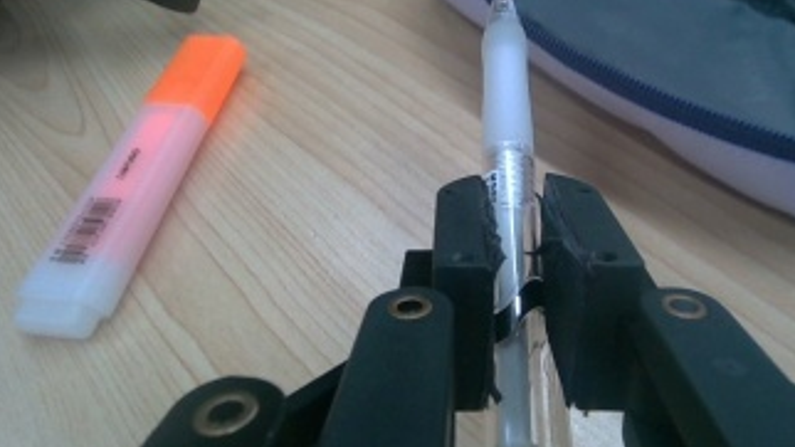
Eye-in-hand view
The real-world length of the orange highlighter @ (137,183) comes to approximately twelve centimetres.
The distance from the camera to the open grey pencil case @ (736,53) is twenty-one centimetres.
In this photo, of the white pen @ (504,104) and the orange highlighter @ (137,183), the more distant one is the orange highlighter.
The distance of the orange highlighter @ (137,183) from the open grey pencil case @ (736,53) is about twenty-two centimetres.
